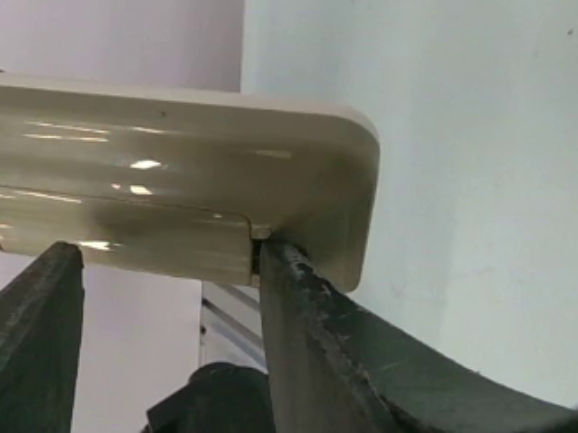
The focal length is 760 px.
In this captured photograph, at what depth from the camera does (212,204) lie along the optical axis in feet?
0.482

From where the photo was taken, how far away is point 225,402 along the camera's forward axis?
0.439m

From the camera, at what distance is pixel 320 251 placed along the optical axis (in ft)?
0.499

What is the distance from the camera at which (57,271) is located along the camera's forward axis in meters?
0.119

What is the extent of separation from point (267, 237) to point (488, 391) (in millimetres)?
73

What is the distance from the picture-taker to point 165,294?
76.2cm

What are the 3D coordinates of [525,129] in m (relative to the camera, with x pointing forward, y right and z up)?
(0.402, 0.117, 0.044)

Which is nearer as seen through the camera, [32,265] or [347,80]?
[32,265]

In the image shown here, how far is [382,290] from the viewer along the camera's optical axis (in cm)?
51.2

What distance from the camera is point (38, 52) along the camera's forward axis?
0.657 metres

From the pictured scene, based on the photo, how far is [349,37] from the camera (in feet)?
1.750

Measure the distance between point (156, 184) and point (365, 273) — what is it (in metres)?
0.391

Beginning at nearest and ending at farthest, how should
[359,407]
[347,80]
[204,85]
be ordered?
1. [359,407]
2. [347,80]
3. [204,85]

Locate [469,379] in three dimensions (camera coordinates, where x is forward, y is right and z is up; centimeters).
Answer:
(8.7, 1.9, -1.7)

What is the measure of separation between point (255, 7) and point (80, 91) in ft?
1.758

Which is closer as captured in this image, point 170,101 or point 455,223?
point 170,101

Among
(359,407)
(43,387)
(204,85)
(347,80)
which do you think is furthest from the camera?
(204,85)

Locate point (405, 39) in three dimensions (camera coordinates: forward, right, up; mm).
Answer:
(480, 70, 110)

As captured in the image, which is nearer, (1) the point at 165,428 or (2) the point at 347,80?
(1) the point at 165,428

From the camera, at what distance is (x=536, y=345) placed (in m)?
0.403

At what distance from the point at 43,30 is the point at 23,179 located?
1.830ft

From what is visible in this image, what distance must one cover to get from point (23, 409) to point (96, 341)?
0.679 metres

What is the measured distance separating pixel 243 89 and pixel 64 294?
1.893 ft
